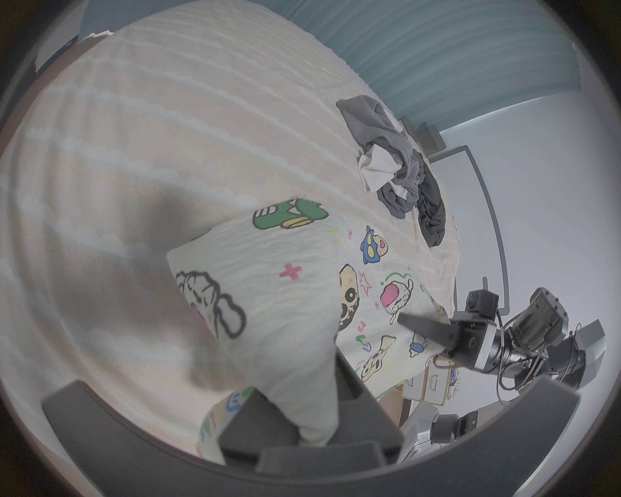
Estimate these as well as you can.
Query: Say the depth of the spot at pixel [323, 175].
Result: approx. 10.5 in
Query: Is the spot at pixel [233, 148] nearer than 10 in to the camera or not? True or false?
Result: true
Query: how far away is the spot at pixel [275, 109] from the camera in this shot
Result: approx. 8.9 in
